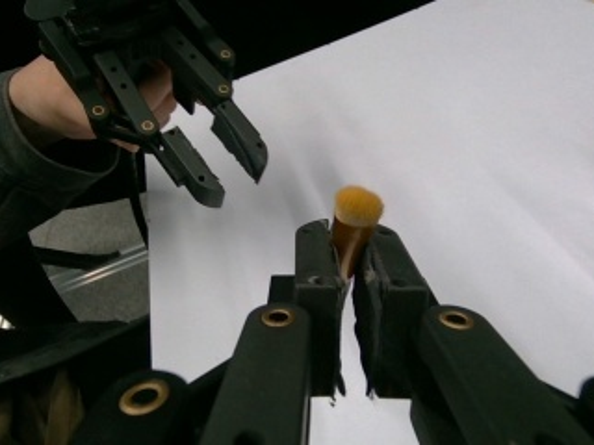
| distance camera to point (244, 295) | 288 millimetres |
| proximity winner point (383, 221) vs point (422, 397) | Point (422, 397) |
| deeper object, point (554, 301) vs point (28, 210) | Point (28, 210) |
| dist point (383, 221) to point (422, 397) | 231 millimetres |
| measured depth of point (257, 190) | 361 millimetres |
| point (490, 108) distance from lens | 348 millimetres |
